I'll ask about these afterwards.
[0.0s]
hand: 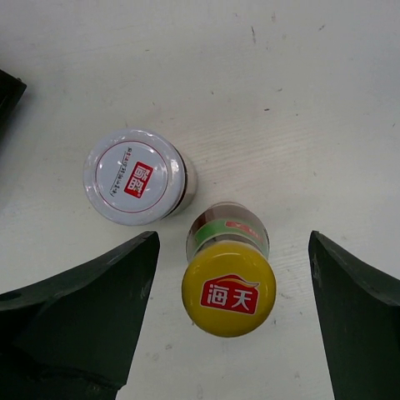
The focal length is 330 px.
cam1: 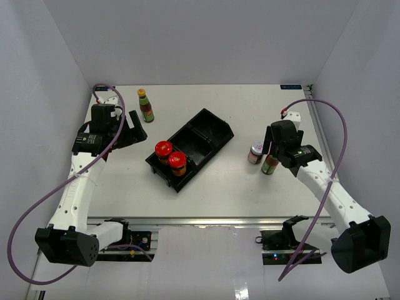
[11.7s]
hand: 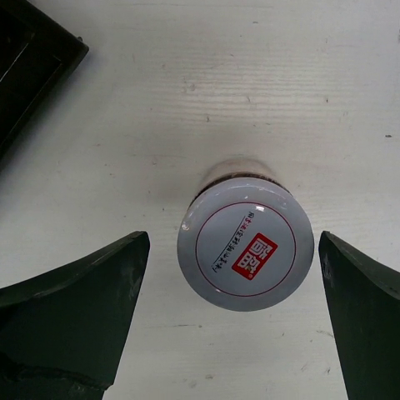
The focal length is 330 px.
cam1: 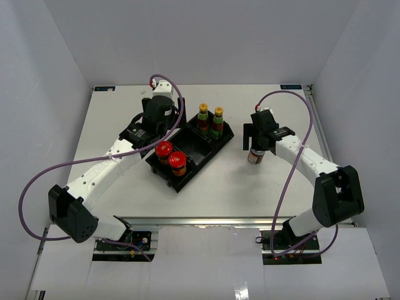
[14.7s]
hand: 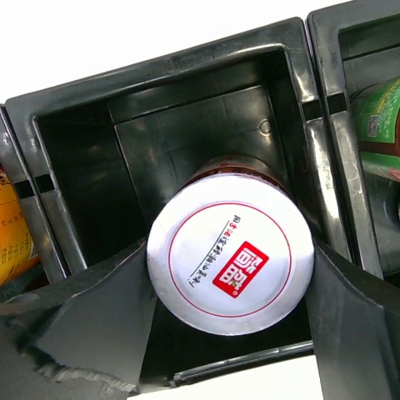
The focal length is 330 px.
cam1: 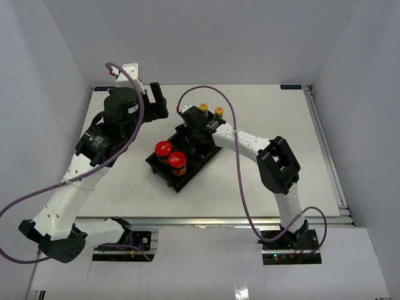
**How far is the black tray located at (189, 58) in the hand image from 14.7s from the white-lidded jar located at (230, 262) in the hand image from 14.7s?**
They're about 7.8 centimetres apart.

